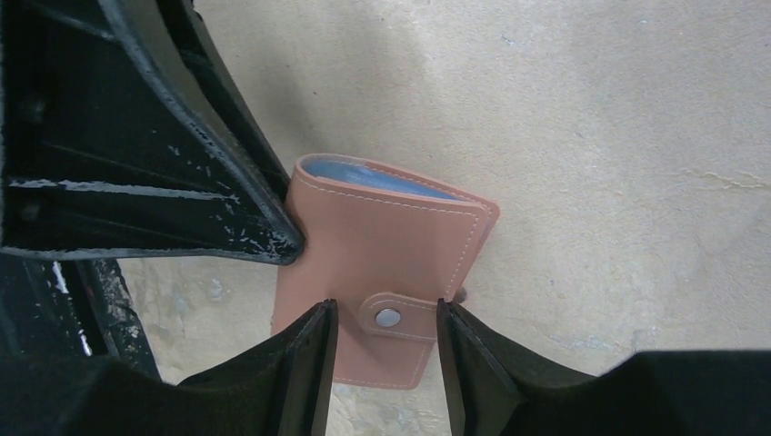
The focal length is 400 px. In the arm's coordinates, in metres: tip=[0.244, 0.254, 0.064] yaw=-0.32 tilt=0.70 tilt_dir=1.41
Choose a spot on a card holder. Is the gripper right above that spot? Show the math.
Card holder: at (395, 227)
Spot straight below the gripper: (388, 314)
Gap right in the image ~ 0.004 m
Gap up in the image ~ 0.034 m
Image right, in the arm's axes = (cos(yaw), sin(yaw)) = (cos(-0.32), sin(-0.32)) = (0.949, -0.315)
Image up, in the arm's axes = (-sin(yaw), cos(yaw)) = (0.315, 0.949)
Move = gap right * image right + gap up * image up = 0.004 * (0.949, -0.315) + 0.034 * (0.315, 0.949) = (0.015, 0.031) m
Target = tip + move = (0.244, 0.254) + (0.015, 0.031) = (0.259, 0.285) m
Distance to move = sqrt(0.015**2 + 0.031**2) = 0.034 m
Lined up (within 0.02 m)? 0.034 >= 0.02, so no
